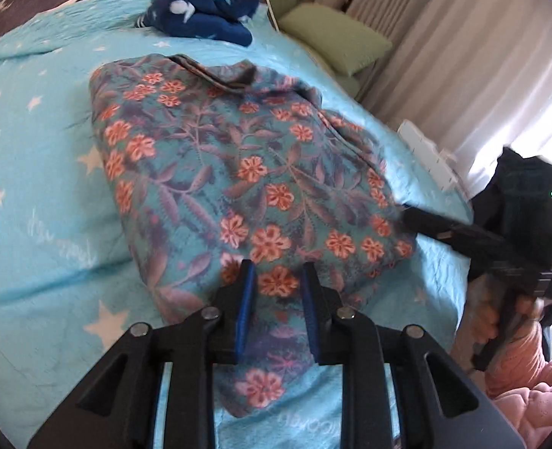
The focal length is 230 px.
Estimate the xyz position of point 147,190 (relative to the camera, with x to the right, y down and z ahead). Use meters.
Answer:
(-0.064, -0.016, 0.102)

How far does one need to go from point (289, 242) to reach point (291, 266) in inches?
0.53

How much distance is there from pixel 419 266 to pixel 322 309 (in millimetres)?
176

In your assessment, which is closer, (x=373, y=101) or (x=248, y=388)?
(x=248, y=388)

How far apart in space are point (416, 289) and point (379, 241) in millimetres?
88

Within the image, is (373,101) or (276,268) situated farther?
(373,101)

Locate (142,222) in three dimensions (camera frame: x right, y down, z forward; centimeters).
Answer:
(-6.3, 0.0, 9.7)

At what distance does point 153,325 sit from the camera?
10.4 cm

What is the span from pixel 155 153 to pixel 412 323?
22.6 cm

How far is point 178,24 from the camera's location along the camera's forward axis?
244 millimetres

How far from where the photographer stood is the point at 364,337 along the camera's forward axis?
66 millimetres

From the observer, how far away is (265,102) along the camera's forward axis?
0.564 ft

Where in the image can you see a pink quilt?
(534, 397)

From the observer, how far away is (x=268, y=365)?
0.092 m

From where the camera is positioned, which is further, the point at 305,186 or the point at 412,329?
the point at 305,186

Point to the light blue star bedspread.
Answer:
(40, 184)

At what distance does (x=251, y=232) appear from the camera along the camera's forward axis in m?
0.117

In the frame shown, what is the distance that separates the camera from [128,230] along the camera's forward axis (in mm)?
101

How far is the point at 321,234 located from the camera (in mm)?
132
